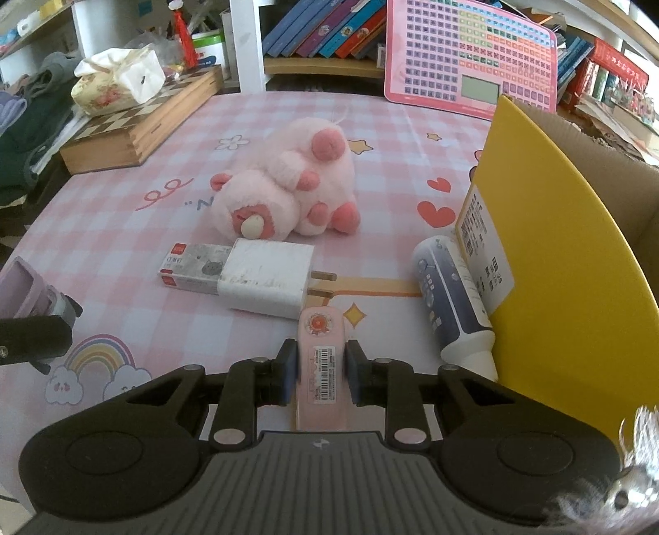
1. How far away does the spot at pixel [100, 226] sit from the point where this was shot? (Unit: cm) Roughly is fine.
Close to 24 centimeters.
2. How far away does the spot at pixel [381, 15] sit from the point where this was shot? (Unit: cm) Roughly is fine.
Close to 38 centimeters.
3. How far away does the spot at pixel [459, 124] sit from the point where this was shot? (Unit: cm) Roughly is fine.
Close to 37 centimeters.
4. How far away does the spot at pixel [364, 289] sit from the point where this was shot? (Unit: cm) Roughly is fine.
Close to 20 centimeters.
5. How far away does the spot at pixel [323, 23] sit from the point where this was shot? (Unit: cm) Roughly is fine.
Close to 40 centimeters.
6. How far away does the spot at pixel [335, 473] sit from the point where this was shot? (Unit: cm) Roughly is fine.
Close to 5 centimeters.
